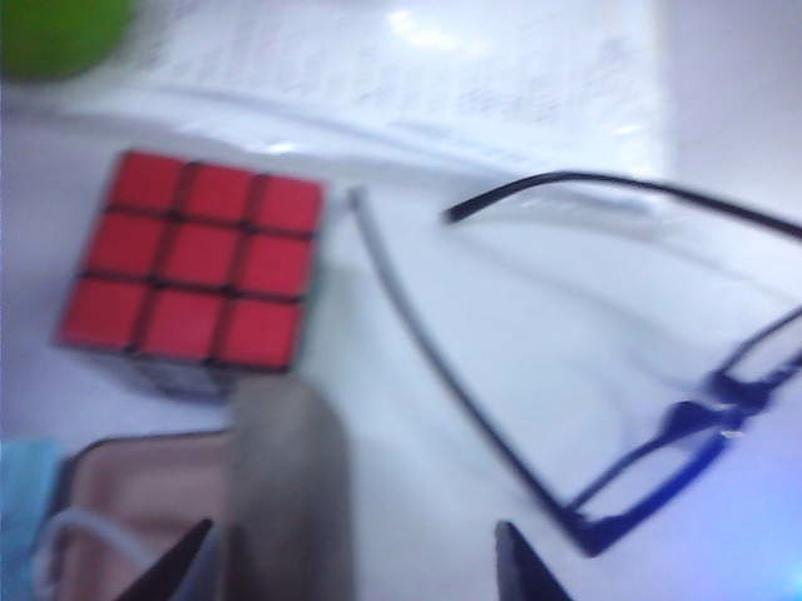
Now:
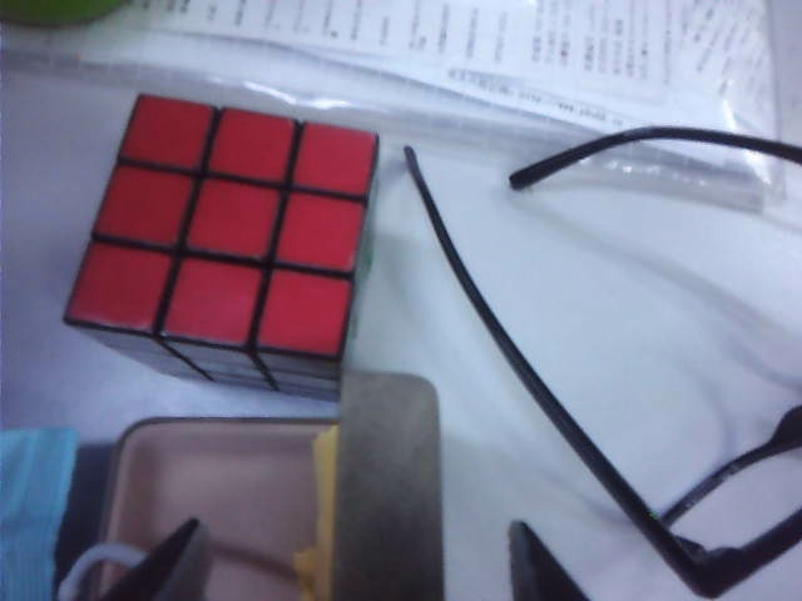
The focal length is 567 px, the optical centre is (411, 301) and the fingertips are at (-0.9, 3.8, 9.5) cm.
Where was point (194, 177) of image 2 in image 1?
[168, 220]
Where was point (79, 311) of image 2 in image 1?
[68, 333]
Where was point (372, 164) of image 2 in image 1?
[319, 208]
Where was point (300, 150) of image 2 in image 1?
[257, 197]
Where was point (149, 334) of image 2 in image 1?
[126, 353]
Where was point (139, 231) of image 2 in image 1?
[119, 266]
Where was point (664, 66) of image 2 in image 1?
[573, 118]
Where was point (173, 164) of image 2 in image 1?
[150, 209]
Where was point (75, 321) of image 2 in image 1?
[61, 342]
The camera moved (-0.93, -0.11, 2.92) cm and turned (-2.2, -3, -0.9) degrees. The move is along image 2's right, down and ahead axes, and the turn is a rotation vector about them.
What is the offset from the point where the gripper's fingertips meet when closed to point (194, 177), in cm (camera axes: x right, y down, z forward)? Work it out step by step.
Same point in image 1: (168, 220)
Lens distortion: small
With the camera's turn undone = (168, 220) rotated by (2.2, 3, 0.9) degrees = (202, 196)
Disparity in y = 196 − 177 = 19 px
Pixels from centre = 196 − 301 = -105 px
Depth = (focal length × move down − pixels from centre × move ahead) ÷ disparity = (567 × (-0.11) − (-105) × 2.92) ÷ 19 = (-62.37 − (-306.6)) ÷ 19 = 244.23 ÷ 19 = 12.9 cm
Right of the camera = (x − centre x) × depth ÷ focal length = (194 − 411) × 12.9 ÷ 567 = -4.9 cm
Down from the camera = (y − centre y) × depth ÷ focal length = (177 − 301) × 12.9 ÷ 567 = -2.8 cm
From the fingertips = (right, down, depth) − fingertips = (-4.9, -2.8, 12.9) − (-0.9, 3.8, 9.5) = (-4.0, -6.6, 3.4) cm
Between the fingers? no
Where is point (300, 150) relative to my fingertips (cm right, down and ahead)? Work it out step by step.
Same point in image 1: (257, 197)
Lens distortion: small
With the camera's turn undone = (257, 197) rotated by (2.2, 3, 0.9) degrees = (289, 174)
Disparity in y = 174 − 150 = 24 px
Pixels from centre = 174 − 301 = -127 px
Depth = (focal length × move down − pixels from centre × move ahead) ÷ disparity = (567 × (-0.11) − (-127) × 2.92) ÷ 24 = (-62.37 − (-370.84)) ÷ 24 = 308.47 ÷ 24 = 12.9 cm
Right of the camera = (x − centre x) × depth ÷ focal length = (300 − 411) × 12.9 ÷ 567 = -2.5 cm
Down from the camera = (y − centre y) × depth ÷ focal length = (150 − 301) × 12.9 ÷ 567 = -3.4 cm
From the fingertips = (right, down, depth) − fingertips = (-2.5, -3.4, 12.9) − (-0.9, 3.8, 9.5) = (-1.6, -7.2, 3.4) cm
Between the fingers? no
